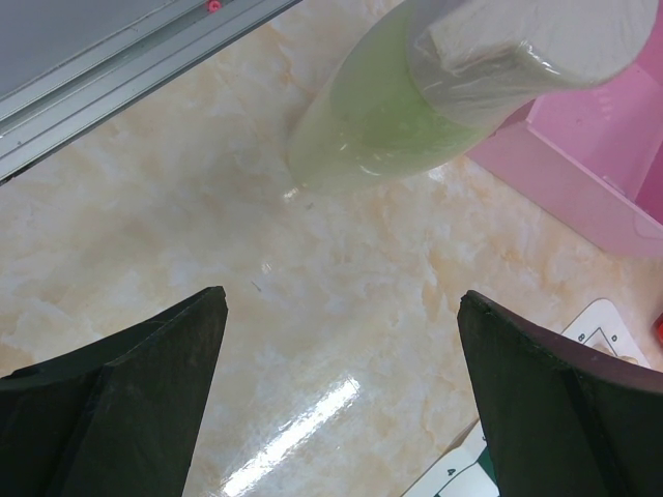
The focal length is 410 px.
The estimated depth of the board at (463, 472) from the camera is 0.296 meters.
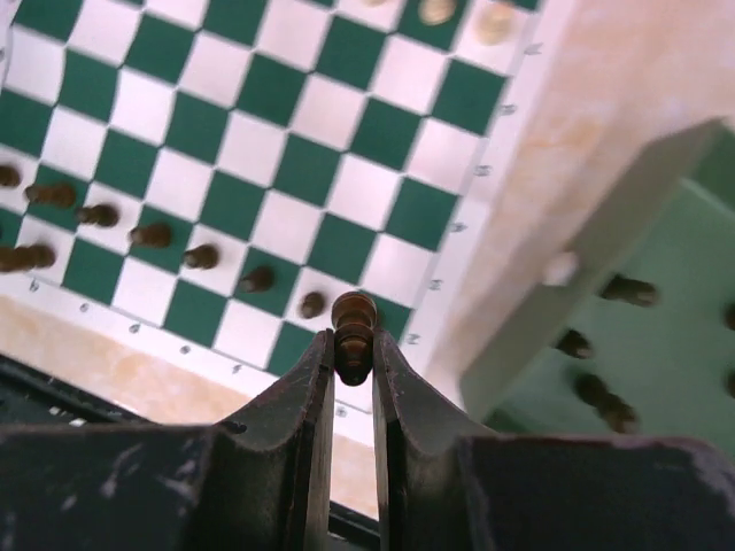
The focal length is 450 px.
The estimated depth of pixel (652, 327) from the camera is 0.270 meters.
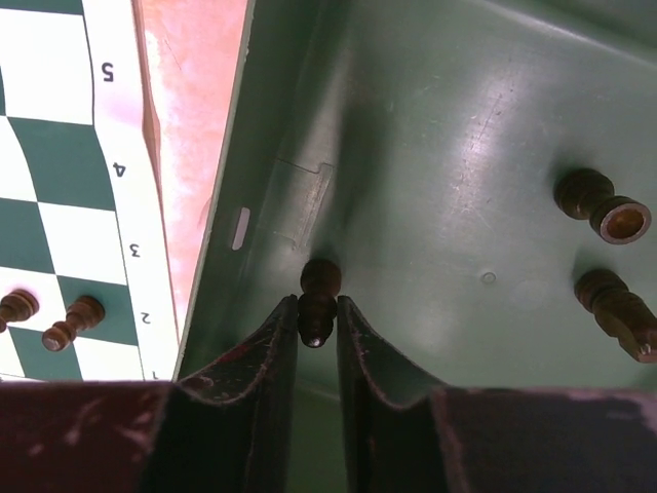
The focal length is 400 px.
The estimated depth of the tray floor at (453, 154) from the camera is 0.143 meters.
